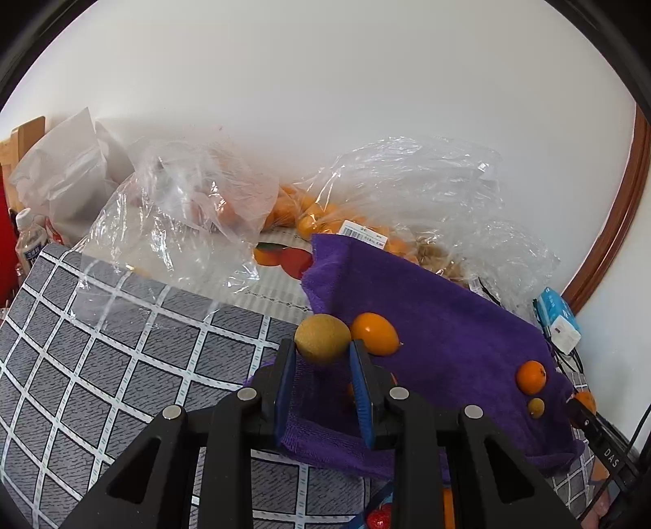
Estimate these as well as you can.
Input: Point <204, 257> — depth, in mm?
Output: 191 mm
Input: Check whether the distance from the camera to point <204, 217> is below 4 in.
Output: no
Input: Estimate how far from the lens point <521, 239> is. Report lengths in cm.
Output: 29.4 cm
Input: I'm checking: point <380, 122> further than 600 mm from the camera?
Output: no
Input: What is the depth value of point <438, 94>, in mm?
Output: 252 mm
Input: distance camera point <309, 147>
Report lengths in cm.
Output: 32.2 cm
